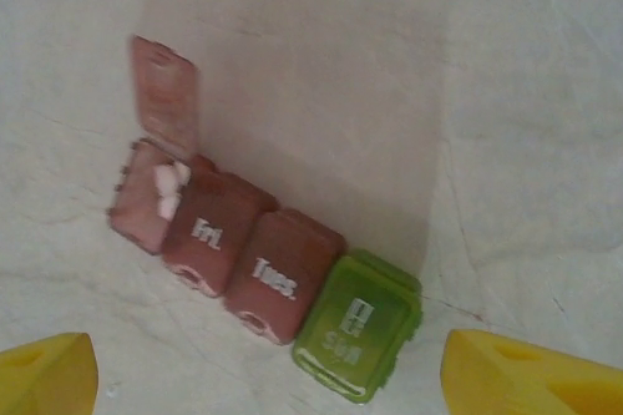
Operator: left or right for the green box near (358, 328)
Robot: right
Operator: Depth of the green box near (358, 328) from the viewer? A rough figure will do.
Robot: 15cm
